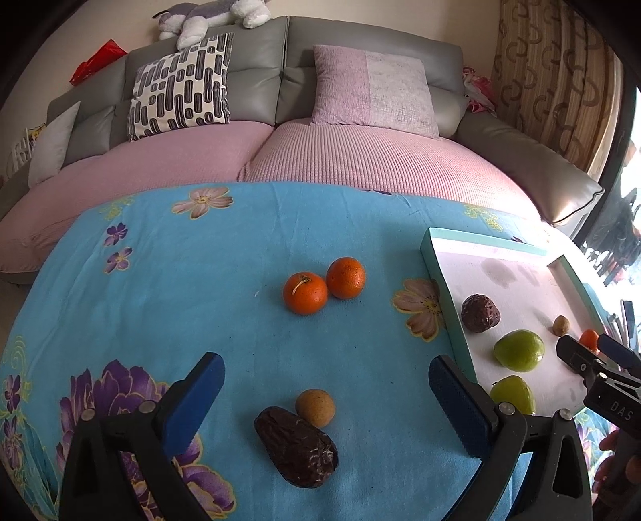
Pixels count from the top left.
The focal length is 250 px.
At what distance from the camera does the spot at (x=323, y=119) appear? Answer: 58.9 cm
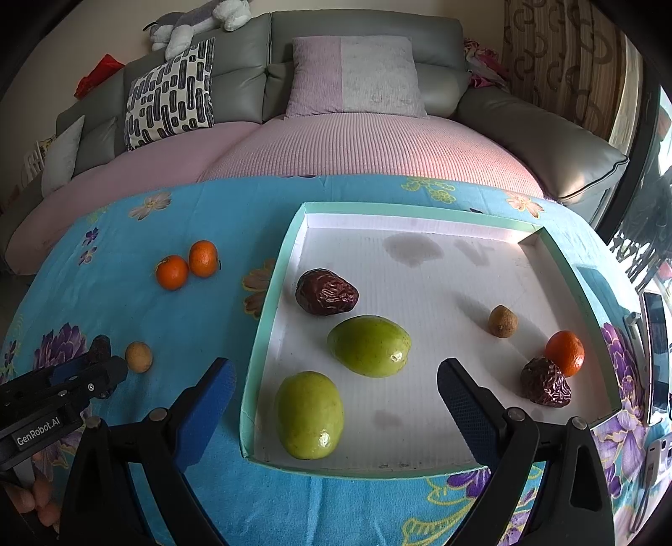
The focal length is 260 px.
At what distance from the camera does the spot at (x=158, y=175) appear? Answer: 44.0 cm
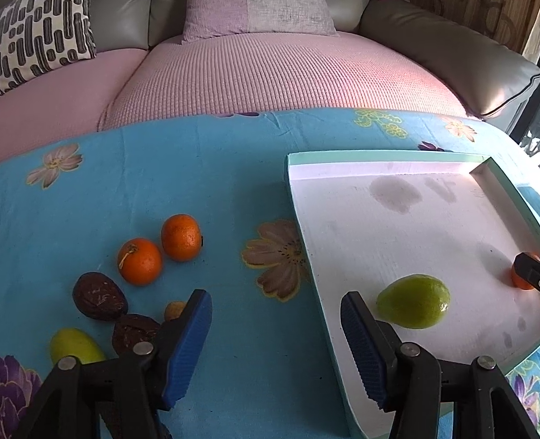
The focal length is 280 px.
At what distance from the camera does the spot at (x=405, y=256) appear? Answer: 21.2 cm
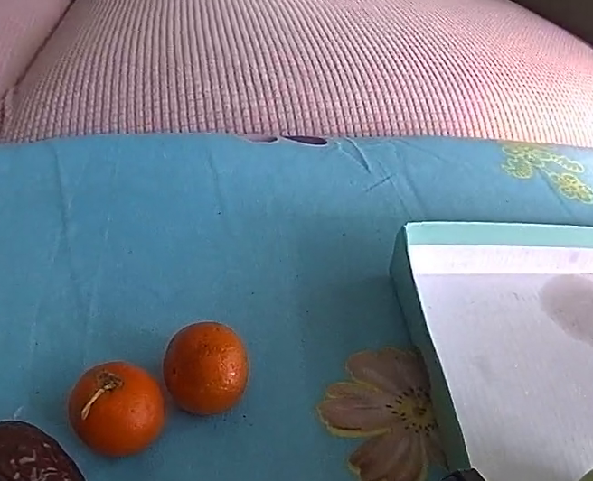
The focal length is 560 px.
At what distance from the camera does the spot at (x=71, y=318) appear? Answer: 23.4 cm
